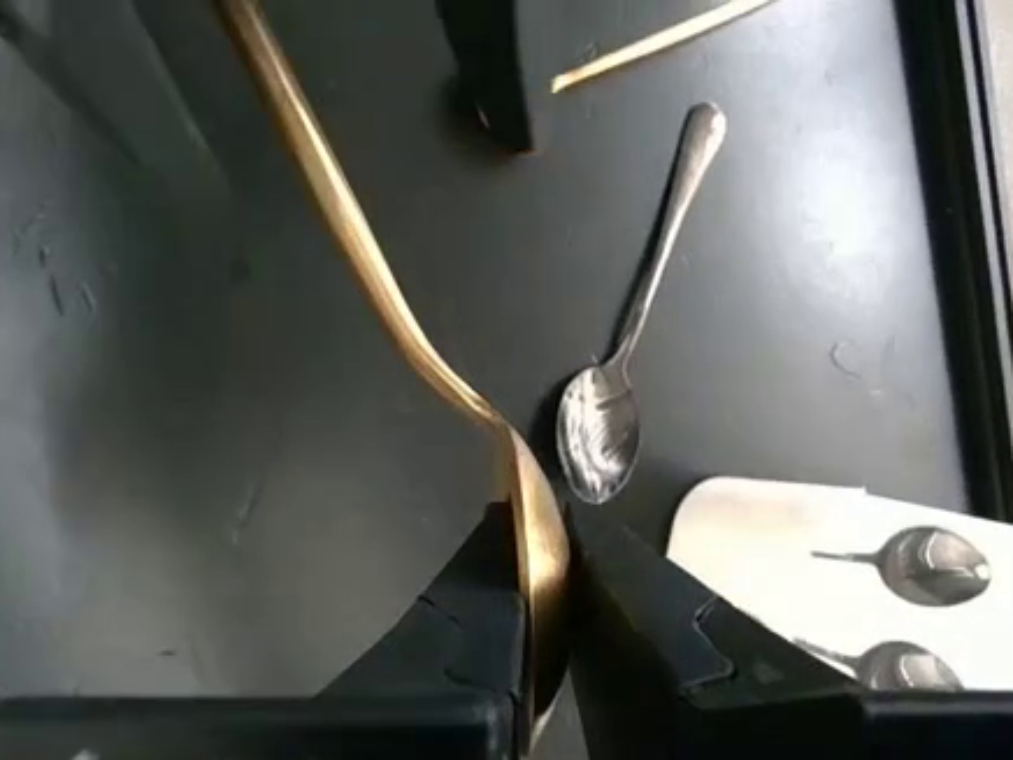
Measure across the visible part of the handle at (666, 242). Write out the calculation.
Actual size ≈ 11.9 cm
Edges: (624, 371), (713, 104)
Apparent size = √((713 - 624)² + (371 - 104)²) = 281 px
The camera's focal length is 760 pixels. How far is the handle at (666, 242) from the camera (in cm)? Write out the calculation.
Distance from the camera = focal length · actual size / apparent size = 760 · 11.9 / 281 = 32.2 cm
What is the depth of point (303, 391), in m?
0.26
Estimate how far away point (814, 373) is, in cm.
35.0
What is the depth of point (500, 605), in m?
0.07
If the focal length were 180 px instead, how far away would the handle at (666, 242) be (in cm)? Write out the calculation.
Distance from the camera = focal length · actual size / apparent size = 180 · 11.9 / 281 = 7.6 cm
